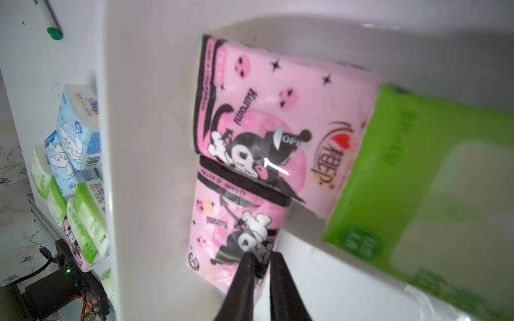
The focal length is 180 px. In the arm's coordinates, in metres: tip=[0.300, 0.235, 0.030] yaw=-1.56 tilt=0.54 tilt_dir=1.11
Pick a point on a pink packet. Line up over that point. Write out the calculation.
Pink packet: pixel (284, 110)
Going straight down, the gripper lands at: (257, 262)
Error right in the image ≈ 0.015 m
Error up in the image ≈ 0.073 m
Image right, in the arm's axes = (cos(yaw), sin(yaw)) = (cos(-1.56), sin(-1.56)) = (0.011, -1.000)
Image up, in the arm's axes = (-sin(yaw), cos(yaw)) = (1.000, 0.011)
Move = error right * image right + error up * image up = 0.015 * (0.011, -1.000) + 0.073 * (1.000, 0.011) = (0.073, -0.014) m
Target = tip + move = (0.300, 0.235) + (0.073, -0.014) = (0.373, 0.221) m
Length of the move = sqrt(0.073^2 + (-0.014)^2) = 0.074 m
Lined up to begin with (within 0.02 m)? 0.074 >= 0.02, so no
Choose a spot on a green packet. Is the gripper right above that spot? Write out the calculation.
Green packet: pixel (88, 248)
Going straight down, the gripper lands at: (257, 262)
Error right in the image ≈ -0.246 m
Error up in the image ≈ -0.084 m (measured parallel to the ground, though from here the point appears above the landing spot)
Image right, in the arm's axes = (cos(yaw), sin(yaw)) = (cos(-1.56), sin(-1.56)) = (0.011, -1.000)
Image up, in the arm's axes = (-sin(yaw), cos(yaw)) = (1.000, 0.011)
Move = error right * image right + error up * image up = -0.246 * (0.011, -1.000) + (-0.084) * (1.000, 0.011) = (-0.087, 0.245) m
Target = tip + move = (0.300, 0.235) + (-0.087, 0.245) = (0.213, 0.480) m
Length of the move = sqrt((-0.087)^2 + 0.245^2) = 0.260 m
Lined up (within 0.02 m)? 0.260 >= 0.02, so no
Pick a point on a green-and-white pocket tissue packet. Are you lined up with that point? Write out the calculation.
Green-and-white pocket tissue packet: pixel (88, 202)
Going straight down, the gripper lands at: (257, 262)
Error right in the image ≈ -0.213 m
Error up in the image ≈ -0.018 m (measured parallel to the ground, though from here the point appears above the landing spot)
Image right, in the arm's axes = (cos(yaw), sin(yaw)) = (cos(-1.56), sin(-1.56)) = (0.011, -1.000)
Image up, in the arm's axes = (-sin(yaw), cos(yaw)) = (1.000, 0.011)
Move = error right * image right + error up * image up = -0.213 * (0.011, -1.000) + (-0.018) * (1.000, 0.011) = (-0.020, 0.213) m
Target = tip + move = (0.300, 0.235) + (-0.020, 0.213) = (0.280, 0.448) m
Length of the move = sqrt((-0.020)^2 + 0.213^2) = 0.214 m
Lined up (within 0.02 m)? 0.214 >= 0.02, so no
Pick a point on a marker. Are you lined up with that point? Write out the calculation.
Marker: pixel (52, 28)
Going straight down, the gripper lands at: (257, 262)
Error right in the image ≈ -0.259 m
Error up in the image ≈ 0.154 m
Image right, in the arm's axes = (cos(yaw), sin(yaw)) = (cos(-1.56), sin(-1.56)) = (0.011, -1.000)
Image up, in the arm's axes = (-sin(yaw), cos(yaw)) = (1.000, 0.011)
Move = error right * image right + error up * image up = -0.259 * (0.011, -1.000) + 0.154 * (1.000, 0.011) = (0.151, 0.261) m
Target = tip + move = (0.300, 0.235) + (0.151, 0.261) = (0.451, 0.496) m
Length of the move = sqrt(0.151^2 + 0.261^2) = 0.302 m
Lined up (within 0.02 m)? 0.302 >= 0.02, so no
